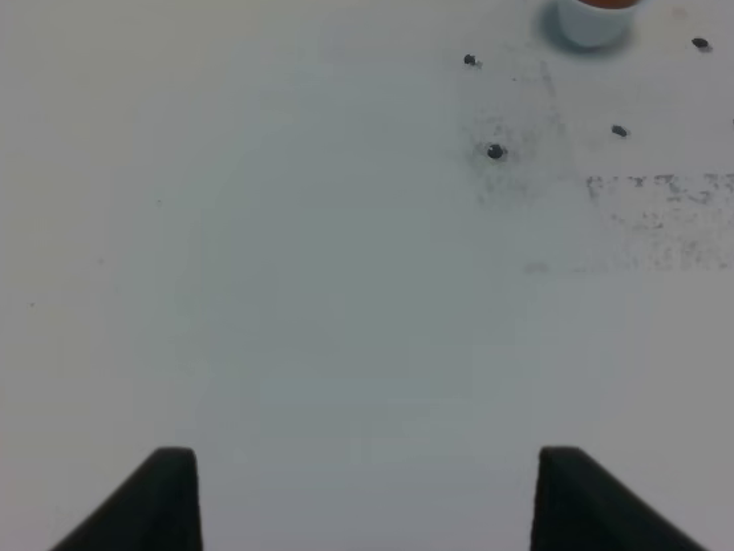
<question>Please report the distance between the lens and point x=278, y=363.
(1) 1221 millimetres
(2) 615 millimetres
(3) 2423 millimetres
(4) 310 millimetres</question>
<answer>(4)</answer>
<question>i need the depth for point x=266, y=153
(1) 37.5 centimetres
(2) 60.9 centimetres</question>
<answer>(1)</answer>
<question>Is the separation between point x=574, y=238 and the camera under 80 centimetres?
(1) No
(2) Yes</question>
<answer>(2)</answer>
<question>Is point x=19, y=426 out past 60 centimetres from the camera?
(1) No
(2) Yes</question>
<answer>(1)</answer>
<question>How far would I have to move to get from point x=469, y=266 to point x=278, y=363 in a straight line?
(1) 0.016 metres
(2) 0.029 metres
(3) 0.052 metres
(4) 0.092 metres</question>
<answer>(4)</answer>
